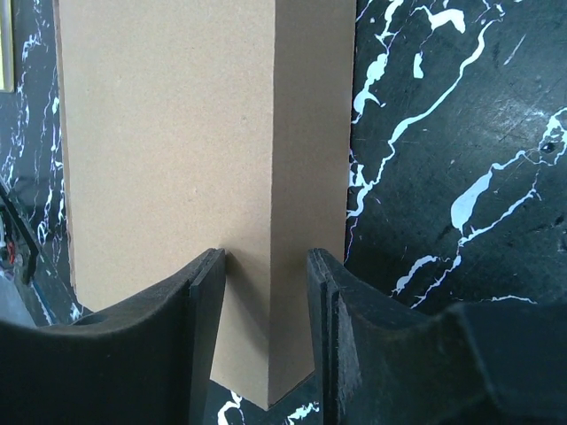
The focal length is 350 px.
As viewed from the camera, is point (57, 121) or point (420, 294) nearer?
point (420, 294)

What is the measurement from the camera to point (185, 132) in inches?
6.26

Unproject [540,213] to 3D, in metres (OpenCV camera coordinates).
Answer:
(0.099, -0.001, 0.133)

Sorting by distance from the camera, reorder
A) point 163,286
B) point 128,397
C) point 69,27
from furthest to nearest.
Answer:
point 69,27 > point 163,286 > point 128,397

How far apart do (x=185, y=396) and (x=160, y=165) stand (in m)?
0.115

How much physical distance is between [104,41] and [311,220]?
0.513 ft

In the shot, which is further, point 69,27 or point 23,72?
point 23,72

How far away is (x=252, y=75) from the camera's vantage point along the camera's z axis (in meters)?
0.132

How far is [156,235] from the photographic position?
0.181m

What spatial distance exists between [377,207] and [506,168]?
5.6 cm

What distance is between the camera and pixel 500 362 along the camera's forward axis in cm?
3.2

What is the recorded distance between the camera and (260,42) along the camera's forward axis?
0.128 metres

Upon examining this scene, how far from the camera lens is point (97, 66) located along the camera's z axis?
0.201 meters

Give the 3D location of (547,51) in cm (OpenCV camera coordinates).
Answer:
(9.7, -6.0, 12.7)

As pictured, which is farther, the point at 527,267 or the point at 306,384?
the point at 306,384

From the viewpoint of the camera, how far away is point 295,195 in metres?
0.141

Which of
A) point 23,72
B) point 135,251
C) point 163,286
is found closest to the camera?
point 163,286

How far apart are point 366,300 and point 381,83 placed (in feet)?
0.394

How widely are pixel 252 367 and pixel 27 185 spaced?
0.470 meters

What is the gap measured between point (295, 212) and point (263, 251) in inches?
0.82

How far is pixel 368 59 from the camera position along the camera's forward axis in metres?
0.168

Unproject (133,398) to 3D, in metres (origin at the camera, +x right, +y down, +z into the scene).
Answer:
(-0.027, 0.033, 0.062)

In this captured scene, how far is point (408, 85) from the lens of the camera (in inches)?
6.21
